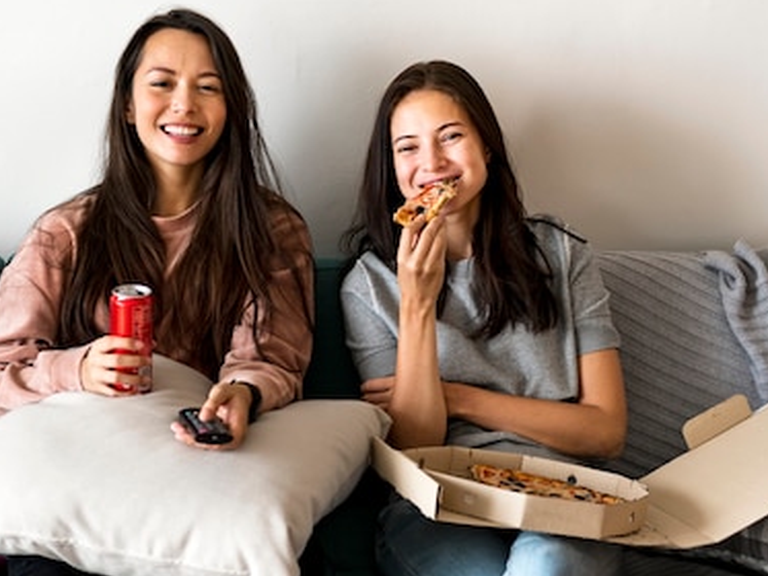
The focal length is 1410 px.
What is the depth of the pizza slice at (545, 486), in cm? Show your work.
Edge pixels: (471, 479), (621, 499)
Physical size: about 21.7 cm
Size in pixels = sqrt((621 - 471)^2 + (499 - 479)^2) = 151 px
Distance from the camera = focal length * physical size / size in pixels = 1410 * 21.7 / 151 = 202.6 cm
